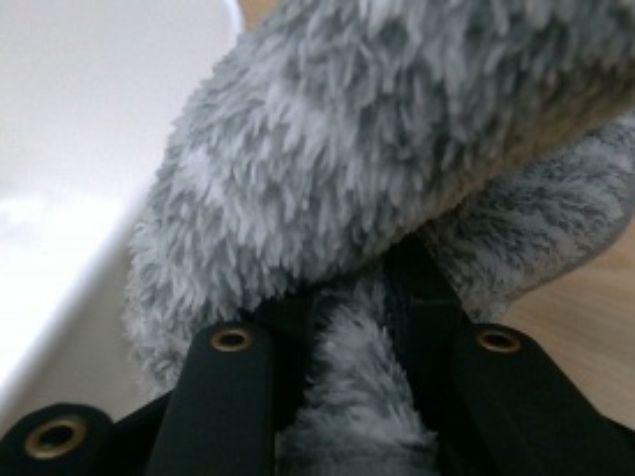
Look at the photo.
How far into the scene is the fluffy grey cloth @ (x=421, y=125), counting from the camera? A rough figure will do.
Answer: Estimated at 7 centimetres.
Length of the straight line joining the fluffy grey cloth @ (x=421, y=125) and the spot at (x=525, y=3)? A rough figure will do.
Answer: 2 centimetres
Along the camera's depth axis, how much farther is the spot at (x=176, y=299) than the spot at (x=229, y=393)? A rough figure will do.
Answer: Around 2 centimetres deeper.
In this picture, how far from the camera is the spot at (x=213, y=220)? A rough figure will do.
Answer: Maybe 8 centimetres.
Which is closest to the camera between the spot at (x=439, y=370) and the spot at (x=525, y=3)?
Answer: The spot at (x=525, y=3) is closer to the camera.
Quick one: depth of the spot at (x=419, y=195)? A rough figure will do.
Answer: I'd estimate 7 centimetres.
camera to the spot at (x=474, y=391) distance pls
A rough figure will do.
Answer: Roughly 6 centimetres.
